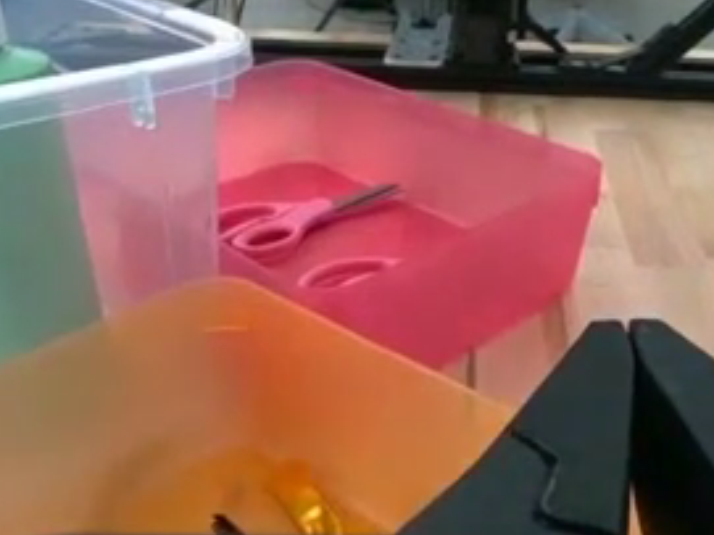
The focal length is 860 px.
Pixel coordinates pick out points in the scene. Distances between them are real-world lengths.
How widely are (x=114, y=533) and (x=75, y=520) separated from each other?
0.013 meters

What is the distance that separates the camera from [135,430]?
0.323 m

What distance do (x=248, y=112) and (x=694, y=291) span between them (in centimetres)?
29.7

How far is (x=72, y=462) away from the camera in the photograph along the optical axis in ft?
1.009

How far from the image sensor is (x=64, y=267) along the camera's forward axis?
0.962 feet

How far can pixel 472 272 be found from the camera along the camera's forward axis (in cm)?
36.6

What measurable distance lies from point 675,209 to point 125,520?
0.356 meters

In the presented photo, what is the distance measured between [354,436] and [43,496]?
9.8 cm

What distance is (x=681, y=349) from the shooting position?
90 mm

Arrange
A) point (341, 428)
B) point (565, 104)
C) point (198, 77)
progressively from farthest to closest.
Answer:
point (565, 104), point (341, 428), point (198, 77)

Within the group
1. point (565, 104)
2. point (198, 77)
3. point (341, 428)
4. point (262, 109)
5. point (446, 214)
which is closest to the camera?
point (198, 77)

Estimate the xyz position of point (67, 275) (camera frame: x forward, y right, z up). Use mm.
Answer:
(296, -88, -2)

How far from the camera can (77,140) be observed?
10.67 inches

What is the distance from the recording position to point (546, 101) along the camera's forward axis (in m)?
0.700

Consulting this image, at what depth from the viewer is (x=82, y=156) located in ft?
0.903

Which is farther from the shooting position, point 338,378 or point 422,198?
point 422,198

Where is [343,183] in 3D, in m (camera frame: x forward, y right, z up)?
(0.556, -0.006, 0.054)

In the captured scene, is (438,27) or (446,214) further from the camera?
(438,27)

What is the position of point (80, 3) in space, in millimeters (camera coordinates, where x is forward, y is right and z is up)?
(372, -110, 108)

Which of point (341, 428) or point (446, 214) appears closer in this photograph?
point (341, 428)

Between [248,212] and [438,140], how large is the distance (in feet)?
0.374

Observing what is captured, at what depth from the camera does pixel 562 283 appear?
42.6 centimetres

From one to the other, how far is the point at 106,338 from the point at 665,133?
474 millimetres
